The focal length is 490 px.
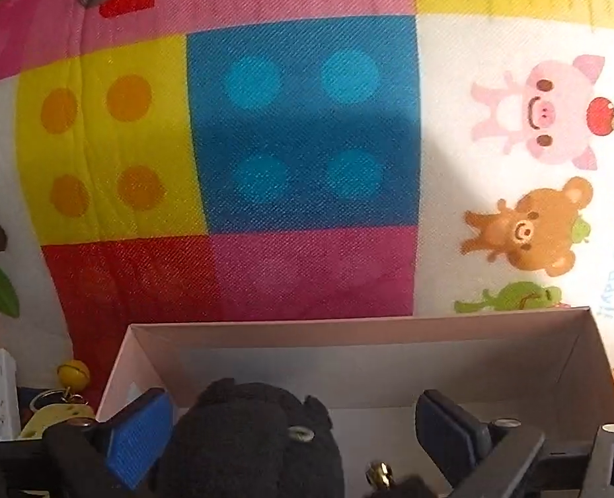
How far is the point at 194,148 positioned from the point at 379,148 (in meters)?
0.082

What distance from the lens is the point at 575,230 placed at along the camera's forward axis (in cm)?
22.1

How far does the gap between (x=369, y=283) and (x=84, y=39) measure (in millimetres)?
189

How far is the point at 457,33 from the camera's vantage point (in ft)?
0.621

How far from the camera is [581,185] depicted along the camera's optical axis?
0.209 metres

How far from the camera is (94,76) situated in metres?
0.212

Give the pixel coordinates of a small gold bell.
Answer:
(379, 473)

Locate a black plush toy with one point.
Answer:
[253, 462]

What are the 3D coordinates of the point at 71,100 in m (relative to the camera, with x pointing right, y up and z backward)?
(-0.115, 0.075, -0.215)

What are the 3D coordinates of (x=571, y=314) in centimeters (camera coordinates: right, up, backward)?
(10.4, -2.4, -17.3)

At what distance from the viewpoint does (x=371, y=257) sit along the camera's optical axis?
235 millimetres

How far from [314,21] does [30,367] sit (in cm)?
25.6

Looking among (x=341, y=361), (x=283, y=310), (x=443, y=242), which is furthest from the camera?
(x=283, y=310)

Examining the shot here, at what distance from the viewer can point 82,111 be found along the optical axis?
0.706 feet

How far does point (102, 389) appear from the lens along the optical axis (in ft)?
0.844

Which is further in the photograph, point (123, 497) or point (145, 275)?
point (145, 275)

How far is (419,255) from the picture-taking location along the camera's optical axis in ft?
0.770

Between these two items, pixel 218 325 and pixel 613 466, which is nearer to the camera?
pixel 613 466

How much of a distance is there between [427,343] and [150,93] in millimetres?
163
